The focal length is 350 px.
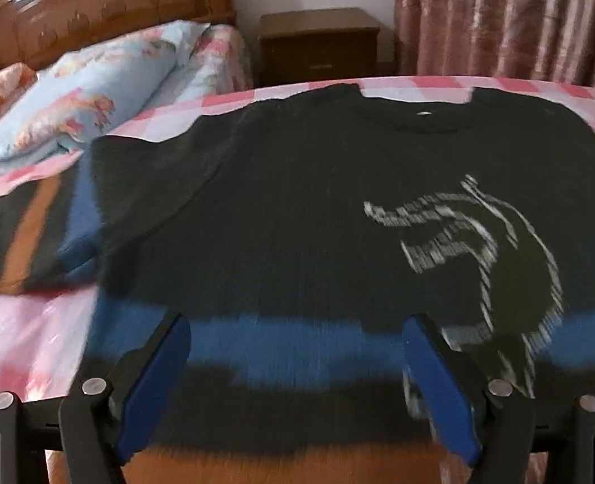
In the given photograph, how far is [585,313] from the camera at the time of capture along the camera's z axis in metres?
0.130

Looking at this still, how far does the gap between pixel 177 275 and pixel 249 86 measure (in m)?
1.140

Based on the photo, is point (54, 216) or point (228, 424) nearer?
point (228, 424)

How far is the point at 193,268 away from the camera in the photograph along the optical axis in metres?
0.174

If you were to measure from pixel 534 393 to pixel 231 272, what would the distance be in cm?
15.7

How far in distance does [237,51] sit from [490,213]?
1.160 metres

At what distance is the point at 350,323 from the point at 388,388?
0.035m

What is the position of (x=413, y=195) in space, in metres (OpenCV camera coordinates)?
(0.068, -0.027, 0.192)

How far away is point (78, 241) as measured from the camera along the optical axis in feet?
0.601

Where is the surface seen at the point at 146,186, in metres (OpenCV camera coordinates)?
(-0.103, -0.036, 0.216)

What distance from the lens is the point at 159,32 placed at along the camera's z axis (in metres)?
0.959

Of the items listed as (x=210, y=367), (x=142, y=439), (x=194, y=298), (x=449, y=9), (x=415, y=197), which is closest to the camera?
(x=142, y=439)

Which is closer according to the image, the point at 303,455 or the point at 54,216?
the point at 303,455

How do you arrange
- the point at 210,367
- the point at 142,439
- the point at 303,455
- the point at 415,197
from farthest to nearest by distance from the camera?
the point at 415,197, the point at 210,367, the point at 303,455, the point at 142,439

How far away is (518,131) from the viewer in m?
0.219

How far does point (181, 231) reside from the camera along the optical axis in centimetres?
19.0

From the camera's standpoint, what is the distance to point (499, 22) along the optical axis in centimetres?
59.9

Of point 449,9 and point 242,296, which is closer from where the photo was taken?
point 242,296

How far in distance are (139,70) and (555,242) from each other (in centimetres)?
89.0

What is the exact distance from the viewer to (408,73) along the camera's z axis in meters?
1.217

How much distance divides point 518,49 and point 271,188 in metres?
0.709

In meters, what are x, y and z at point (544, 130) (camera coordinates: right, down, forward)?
(0.203, -0.087, 0.218)

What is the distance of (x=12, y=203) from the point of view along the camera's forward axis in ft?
0.768
